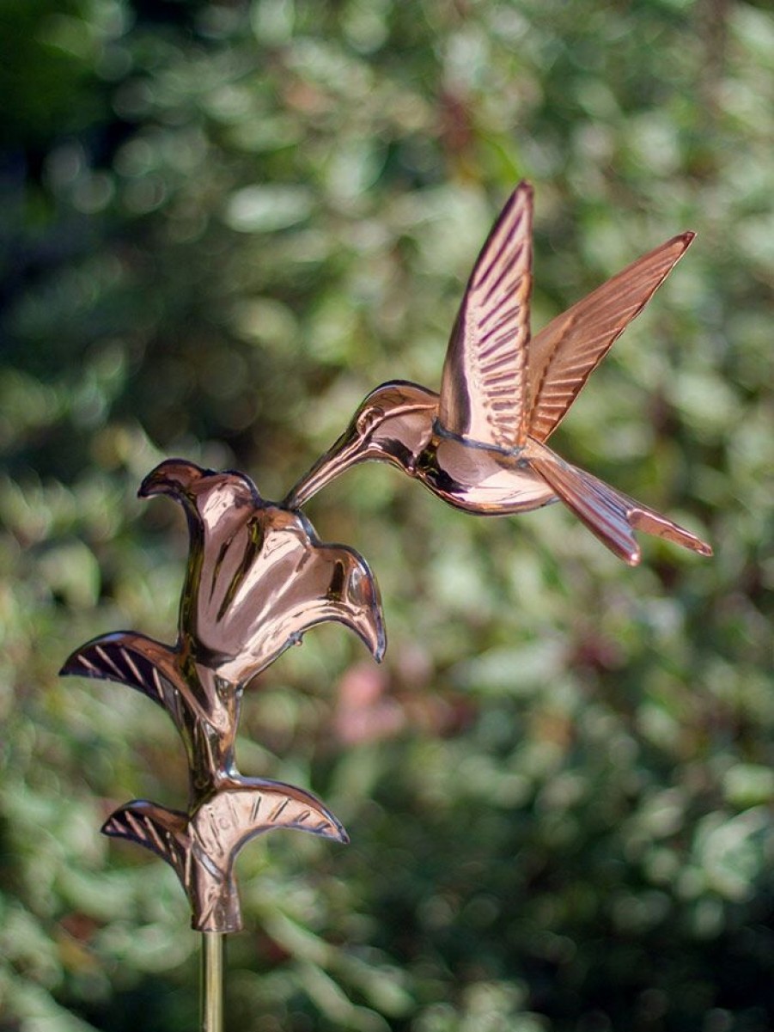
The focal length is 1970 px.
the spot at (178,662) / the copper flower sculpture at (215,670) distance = 2 cm.
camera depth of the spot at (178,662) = 83 cm.
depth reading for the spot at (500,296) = 71 cm.
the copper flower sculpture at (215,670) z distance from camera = 82 cm.
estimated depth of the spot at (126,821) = 85 cm.
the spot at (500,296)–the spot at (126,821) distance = 30 cm.
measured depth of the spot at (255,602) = 81 cm.
